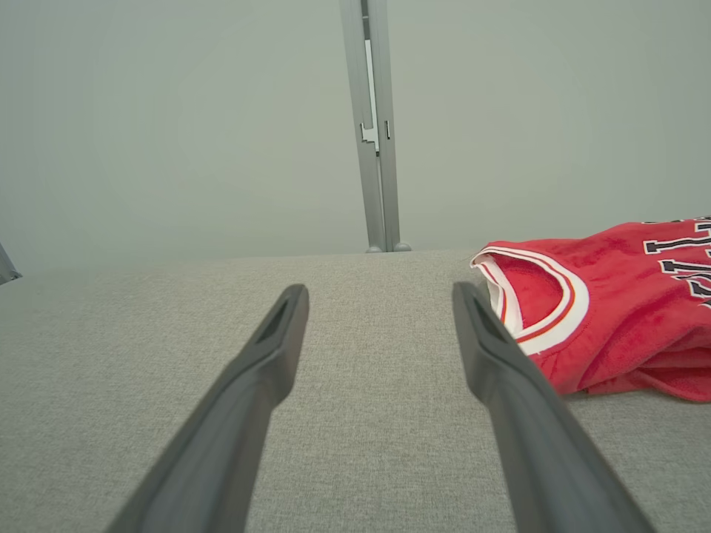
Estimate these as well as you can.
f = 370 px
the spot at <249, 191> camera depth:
665 mm
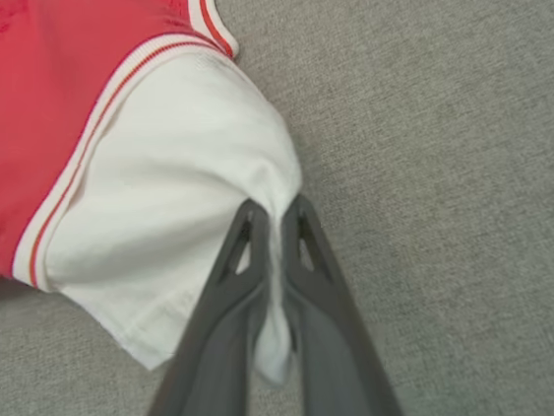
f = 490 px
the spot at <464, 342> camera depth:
135 mm
